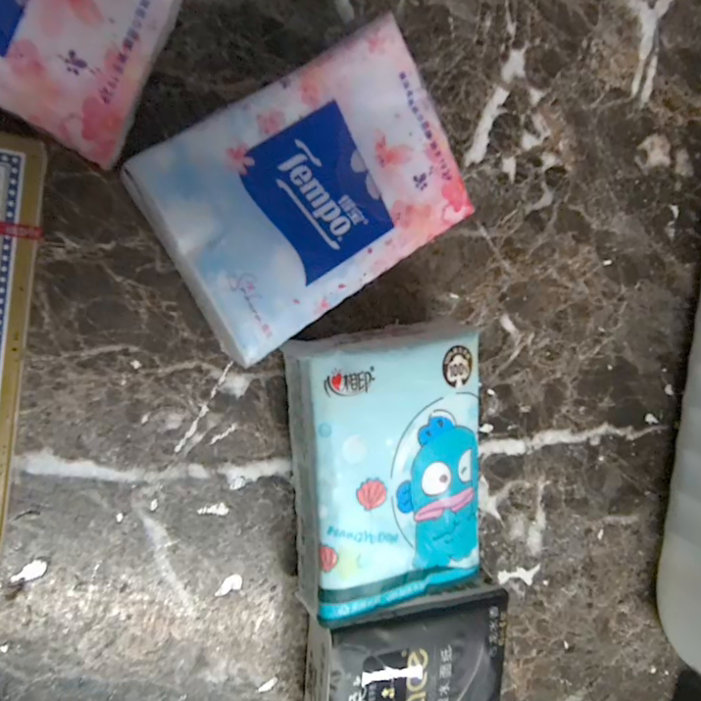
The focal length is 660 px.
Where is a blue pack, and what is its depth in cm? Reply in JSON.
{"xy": [380, 391], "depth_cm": 17.3}
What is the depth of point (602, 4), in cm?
22.0
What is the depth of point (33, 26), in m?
0.131
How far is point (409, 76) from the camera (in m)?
0.165
